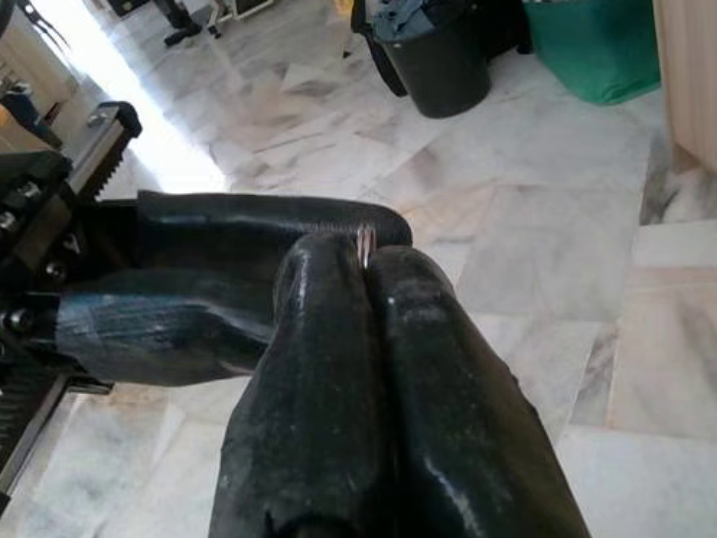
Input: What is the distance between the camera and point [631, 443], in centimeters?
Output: 86.2 centimeters.
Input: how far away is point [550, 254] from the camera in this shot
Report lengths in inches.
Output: 44.7 inches.
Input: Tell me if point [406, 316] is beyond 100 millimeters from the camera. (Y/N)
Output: N.
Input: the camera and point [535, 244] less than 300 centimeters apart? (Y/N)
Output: Y.
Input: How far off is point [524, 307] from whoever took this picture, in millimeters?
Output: 1084 millimeters.
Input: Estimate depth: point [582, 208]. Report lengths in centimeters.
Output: 117.5 centimeters.
